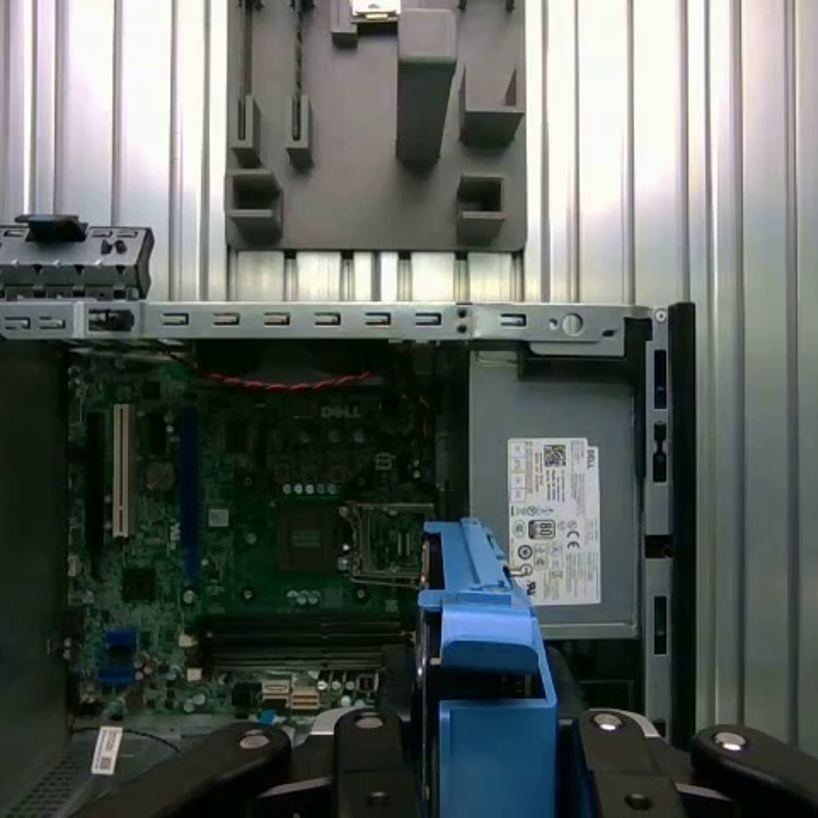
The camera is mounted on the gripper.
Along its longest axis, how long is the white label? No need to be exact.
Roughly 77 millimetres
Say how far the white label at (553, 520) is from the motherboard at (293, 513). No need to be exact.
Roughly 198 millimetres
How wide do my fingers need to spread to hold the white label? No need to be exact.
Roughly 43 millimetres
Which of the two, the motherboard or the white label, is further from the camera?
The motherboard
